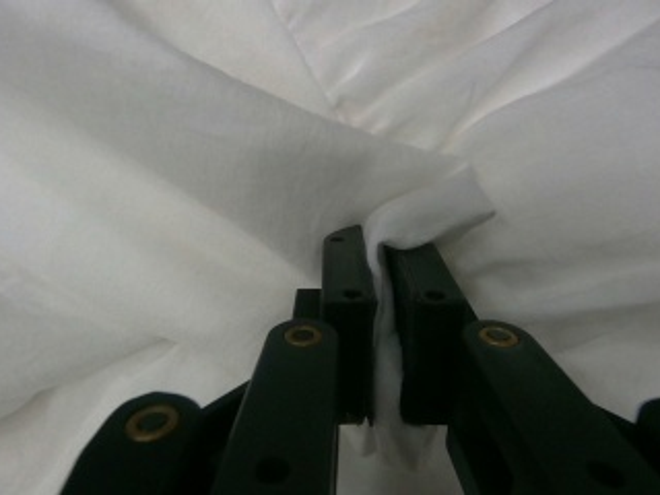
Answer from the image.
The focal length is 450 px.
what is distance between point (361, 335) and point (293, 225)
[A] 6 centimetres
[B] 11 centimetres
A
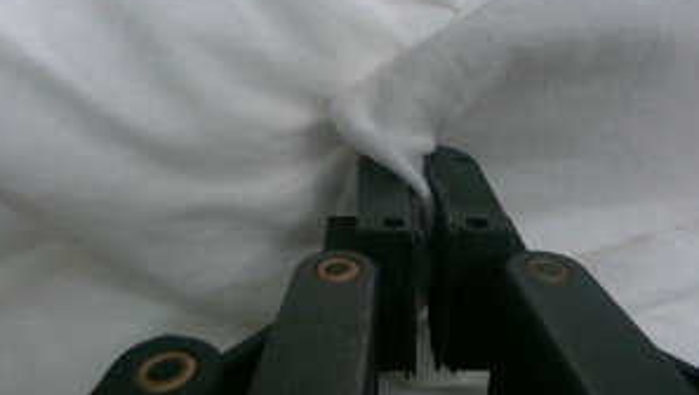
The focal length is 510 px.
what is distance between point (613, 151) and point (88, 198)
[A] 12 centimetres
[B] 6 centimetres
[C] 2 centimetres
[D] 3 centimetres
A
